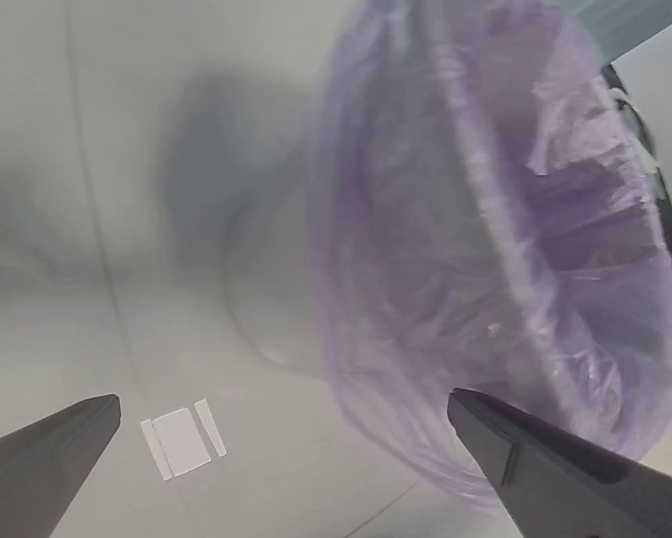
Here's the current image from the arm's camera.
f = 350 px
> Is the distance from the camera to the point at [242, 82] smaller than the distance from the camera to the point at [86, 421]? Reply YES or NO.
NO.
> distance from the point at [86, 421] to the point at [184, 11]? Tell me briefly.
Just about 402 mm.
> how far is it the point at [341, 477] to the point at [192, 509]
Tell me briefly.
Roughly 134 mm.
